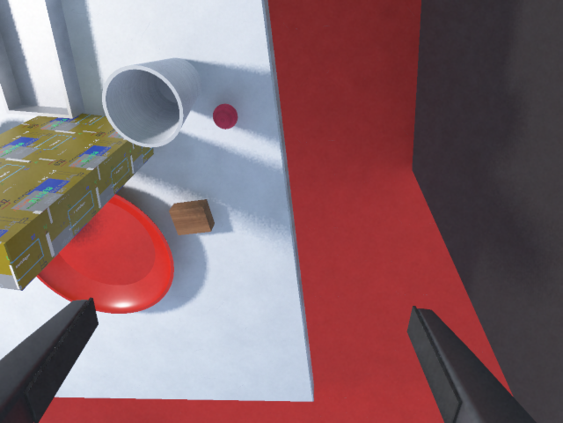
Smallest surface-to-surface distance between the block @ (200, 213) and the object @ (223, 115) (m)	0.096
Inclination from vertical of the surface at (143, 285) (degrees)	59
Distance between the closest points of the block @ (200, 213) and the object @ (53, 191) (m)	0.064
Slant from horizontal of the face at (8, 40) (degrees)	1
